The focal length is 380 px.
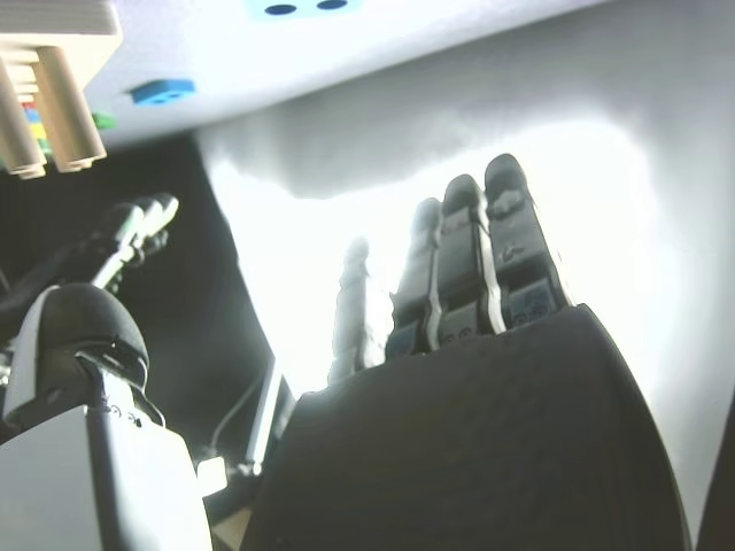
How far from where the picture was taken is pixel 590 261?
339 millimetres

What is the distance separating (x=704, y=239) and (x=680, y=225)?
0.063 ft

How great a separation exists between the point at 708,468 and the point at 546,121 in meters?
0.34

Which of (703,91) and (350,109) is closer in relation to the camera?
(703,91)

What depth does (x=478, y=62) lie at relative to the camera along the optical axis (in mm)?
324

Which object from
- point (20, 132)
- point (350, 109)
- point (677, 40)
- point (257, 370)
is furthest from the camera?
point (257, 370)

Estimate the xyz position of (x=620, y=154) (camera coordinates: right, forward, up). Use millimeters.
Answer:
(181, 299, 110)

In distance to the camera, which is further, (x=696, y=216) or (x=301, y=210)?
(x=301, y=210)

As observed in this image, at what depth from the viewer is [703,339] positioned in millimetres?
306

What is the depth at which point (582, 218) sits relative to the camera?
0.33 meters

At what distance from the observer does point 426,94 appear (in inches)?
14.15

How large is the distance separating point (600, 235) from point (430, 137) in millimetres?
184

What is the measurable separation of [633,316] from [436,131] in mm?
249

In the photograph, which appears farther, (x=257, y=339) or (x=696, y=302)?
(x=257, y=339)

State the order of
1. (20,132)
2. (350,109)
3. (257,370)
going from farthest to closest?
(257,370) > (350,109) > (20,132)

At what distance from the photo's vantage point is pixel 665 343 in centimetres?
32.4

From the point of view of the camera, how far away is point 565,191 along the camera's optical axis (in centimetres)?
33.1

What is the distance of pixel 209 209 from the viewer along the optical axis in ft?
1.97

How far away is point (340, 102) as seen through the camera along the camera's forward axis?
411mm

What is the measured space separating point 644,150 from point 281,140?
392mm

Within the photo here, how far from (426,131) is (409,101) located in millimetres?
33

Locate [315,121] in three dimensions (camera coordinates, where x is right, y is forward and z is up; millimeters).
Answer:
(-90, 438, 200)

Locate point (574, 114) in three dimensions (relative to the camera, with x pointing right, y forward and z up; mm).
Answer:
(147, 306, 145)
